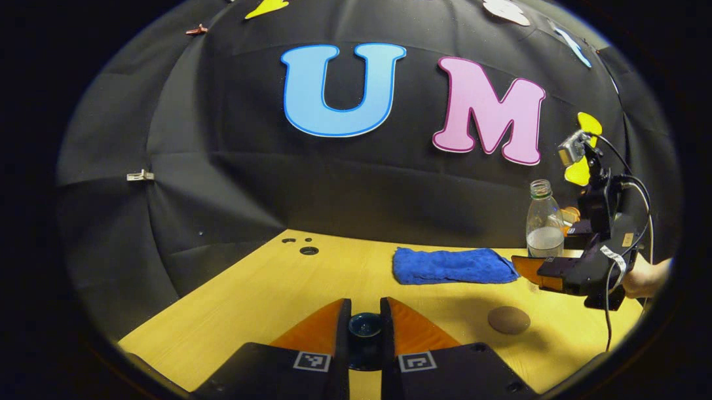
The estimated depth of the dark lid at (365,330) from the camera is 106 millimeters.
From the lens, the yellow table at (256,292) is about 344 millimeters away.
The distance from the camera to pixel (251,130) is 529 millimeters.
The blue cloth at (452,265) is at a depth of 454 millimeters.
The image puts the round brown coaster at (509,320) at a depth of 246 millimeters.
